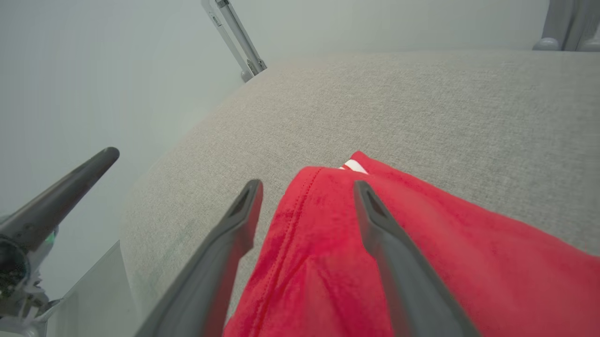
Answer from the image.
Prompt: Of the spot at (299, 91) and the spot at (379, 244), which has the smaller depth?
Response: spot at (379, 244)

Prompt: Distance between the spot at (379, 244) and the spot at (299, 91) please
Give it in centimetres.
Response: 32.6

Prompt: Which one is more in the foreground, the spot at (221, 174) or the spot at (168, 123)?
Response: spot at (221, 174)

